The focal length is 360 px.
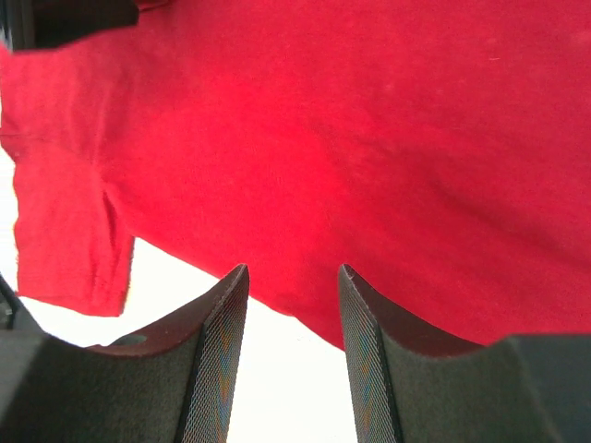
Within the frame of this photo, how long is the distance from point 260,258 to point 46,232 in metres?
0.26

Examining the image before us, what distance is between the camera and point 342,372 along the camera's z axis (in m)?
0.21

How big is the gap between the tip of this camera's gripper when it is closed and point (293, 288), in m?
0.08

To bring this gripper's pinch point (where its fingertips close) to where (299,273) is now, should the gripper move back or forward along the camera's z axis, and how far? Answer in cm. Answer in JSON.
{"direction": "forward", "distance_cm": 7.5}

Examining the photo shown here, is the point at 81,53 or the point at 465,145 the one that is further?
the point at 81,53

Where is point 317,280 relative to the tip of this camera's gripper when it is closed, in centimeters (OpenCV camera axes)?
(1.4, 1.4, 7.0)

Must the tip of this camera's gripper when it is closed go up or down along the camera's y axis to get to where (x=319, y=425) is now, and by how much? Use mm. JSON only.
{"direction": "down", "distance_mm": 104}

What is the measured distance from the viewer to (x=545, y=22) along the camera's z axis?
0.16 m

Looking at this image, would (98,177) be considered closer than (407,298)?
No

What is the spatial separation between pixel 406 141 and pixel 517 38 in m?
0.07

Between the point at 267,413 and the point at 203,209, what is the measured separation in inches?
5.76

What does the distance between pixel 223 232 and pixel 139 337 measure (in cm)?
17.8

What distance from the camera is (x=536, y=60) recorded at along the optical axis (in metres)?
0.16

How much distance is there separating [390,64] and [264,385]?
0.21 m

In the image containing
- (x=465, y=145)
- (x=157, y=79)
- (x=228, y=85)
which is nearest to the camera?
(x=465, y=145)

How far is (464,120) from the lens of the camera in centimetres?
17.7

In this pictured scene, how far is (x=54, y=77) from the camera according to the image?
1.128ft

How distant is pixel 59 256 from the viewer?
0.34 metres

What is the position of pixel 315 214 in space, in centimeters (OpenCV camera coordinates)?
(1.2, -0.7, 21.7)

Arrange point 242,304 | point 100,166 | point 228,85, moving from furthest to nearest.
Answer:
1. point 100,166
2. point 228,85
3. point 242,304

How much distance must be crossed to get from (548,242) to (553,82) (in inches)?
2.79

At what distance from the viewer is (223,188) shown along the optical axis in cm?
25.0

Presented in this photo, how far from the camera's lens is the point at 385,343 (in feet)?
0.24

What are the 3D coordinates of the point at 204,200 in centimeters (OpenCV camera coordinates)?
(-6.5, -1.8, 25.8)

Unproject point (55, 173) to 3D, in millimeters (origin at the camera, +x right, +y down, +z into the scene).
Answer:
(-234, -50, 350)

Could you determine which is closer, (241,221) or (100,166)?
(241,221)

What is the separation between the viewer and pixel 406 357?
57 mm
